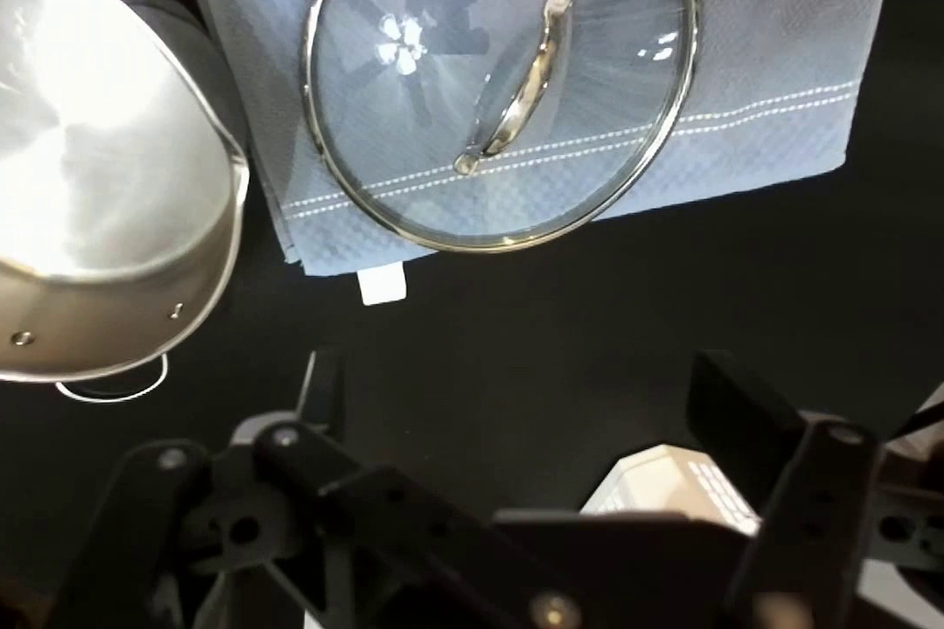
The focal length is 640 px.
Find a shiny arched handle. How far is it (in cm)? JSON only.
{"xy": [526, 97], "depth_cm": 37.3}
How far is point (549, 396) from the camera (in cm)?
59.6
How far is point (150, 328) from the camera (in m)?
0.418
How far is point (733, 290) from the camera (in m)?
0.541
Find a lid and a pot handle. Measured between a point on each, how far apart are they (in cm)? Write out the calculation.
Lid: pixel (453, 110), depth ≈ 43.0 cm
Pot handle: pixel (92, 400), depth ≈ 55.1 cm
Gap in the image plane ≈ 36.6 cm
Depth gap = 55.1 - 43.0 = 12.1 cm
Straight-line distance = sqrt(gap in the image plane^2 + depth gap^2) = sqrt(36.6^2 + 12.1^2) = 38.5 cm
